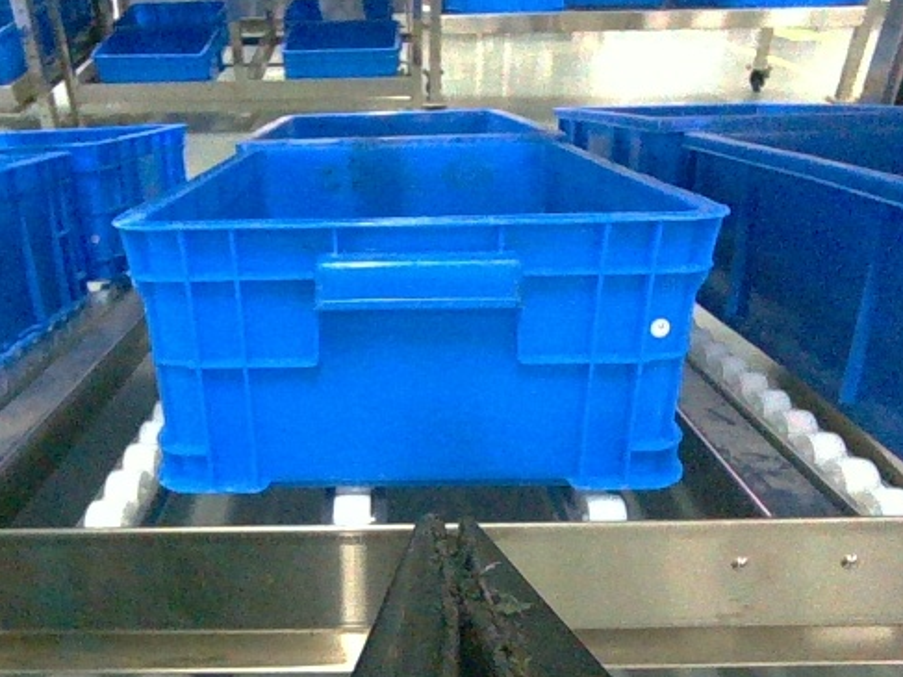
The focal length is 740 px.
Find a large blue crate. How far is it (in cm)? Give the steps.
Position in the image: (449, 310)
Edges: (150, 316), (691, 311)
Size in pixels = sqrt((691 - 150)**2 + (316 - 311)**2) = 541 px
Physical size ~ 28.7 cm
Distance = focal length * physical size / size in pixels = 740 * 28.7 / 541 = 39.3 cm
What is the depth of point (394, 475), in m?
0.433
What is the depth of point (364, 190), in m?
0.776
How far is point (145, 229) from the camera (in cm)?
36.9
